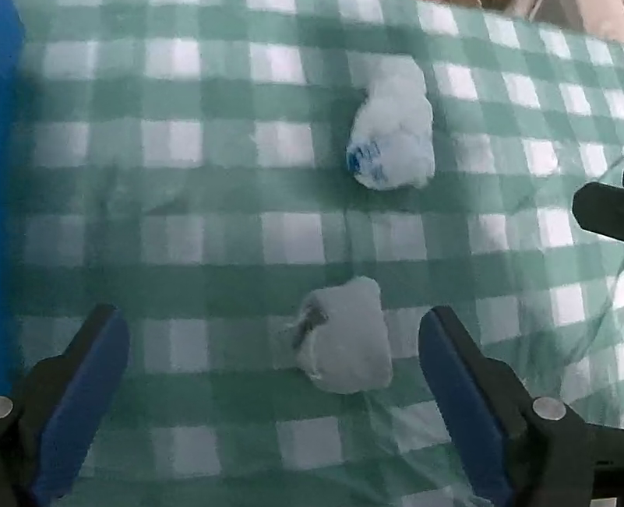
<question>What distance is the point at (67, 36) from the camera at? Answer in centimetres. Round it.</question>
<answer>about 26 centimetres</answer>
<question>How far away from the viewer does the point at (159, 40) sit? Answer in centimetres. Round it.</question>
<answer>about 27 centimetres</answer>
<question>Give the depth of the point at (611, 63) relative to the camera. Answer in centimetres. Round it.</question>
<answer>about 40 centimetres</answer>
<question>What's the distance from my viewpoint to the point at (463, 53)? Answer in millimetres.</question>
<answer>about 341 millimetres</answer>
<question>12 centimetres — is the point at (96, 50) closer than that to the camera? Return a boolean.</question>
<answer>false</answer>
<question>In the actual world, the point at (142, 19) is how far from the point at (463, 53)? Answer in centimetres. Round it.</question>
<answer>about 24 centimetres</answer>
